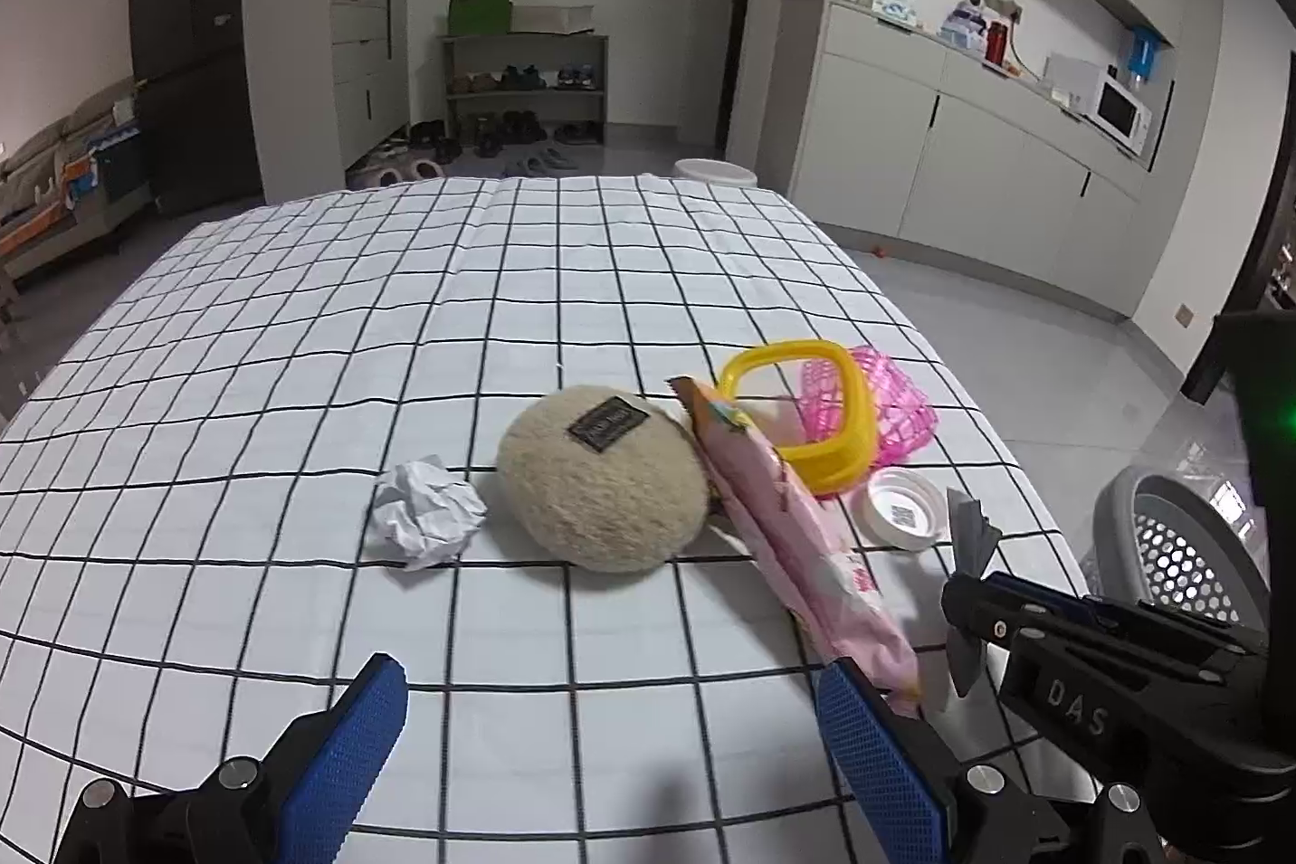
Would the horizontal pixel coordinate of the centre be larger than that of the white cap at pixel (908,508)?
no

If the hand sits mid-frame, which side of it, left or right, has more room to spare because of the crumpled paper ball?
right

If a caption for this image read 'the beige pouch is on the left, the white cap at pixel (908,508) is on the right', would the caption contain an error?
no

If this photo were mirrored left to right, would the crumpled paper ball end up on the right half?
yes

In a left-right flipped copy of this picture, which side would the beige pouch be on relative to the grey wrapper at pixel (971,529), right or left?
right

